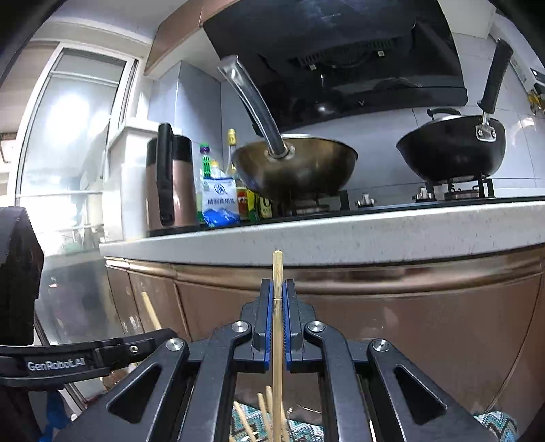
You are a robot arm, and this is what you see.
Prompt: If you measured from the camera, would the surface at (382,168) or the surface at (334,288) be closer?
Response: the surface at (334,288)

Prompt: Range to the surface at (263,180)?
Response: 48 cm

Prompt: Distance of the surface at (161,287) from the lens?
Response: 37 cm

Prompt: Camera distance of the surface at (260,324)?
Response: 8 cm

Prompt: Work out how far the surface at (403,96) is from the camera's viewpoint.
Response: 53 cm

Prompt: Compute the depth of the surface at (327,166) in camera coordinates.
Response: 43 cm

